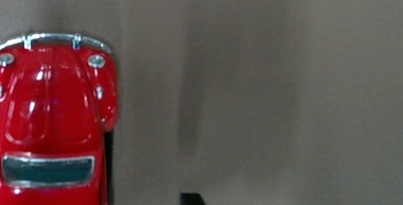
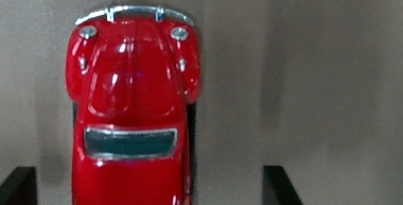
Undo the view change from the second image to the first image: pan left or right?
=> left
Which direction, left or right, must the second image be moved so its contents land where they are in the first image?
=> left
